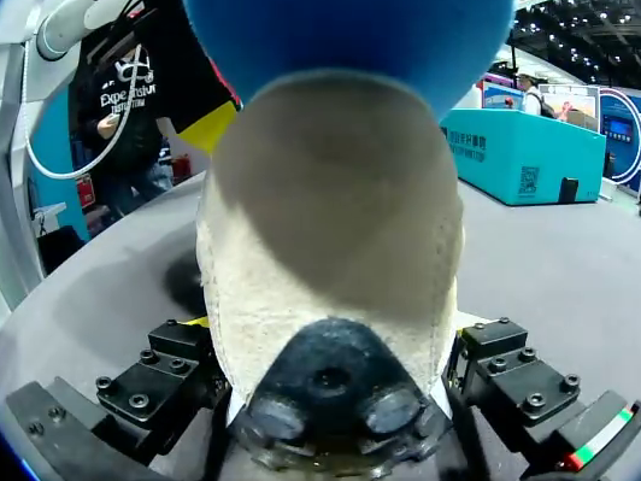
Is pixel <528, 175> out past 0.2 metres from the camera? Yes
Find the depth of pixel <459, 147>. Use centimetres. It's roughly 42.0 centimetres from the lens.
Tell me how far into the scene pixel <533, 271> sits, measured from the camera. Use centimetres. I'd estimate 16.0 centimetres.
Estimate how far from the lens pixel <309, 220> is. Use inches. 2.0 inches or so.
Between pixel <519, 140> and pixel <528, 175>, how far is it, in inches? Looks like 2.2 inches.
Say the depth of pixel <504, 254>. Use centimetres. Roughly 19.0 centimetres from the viewpoint.
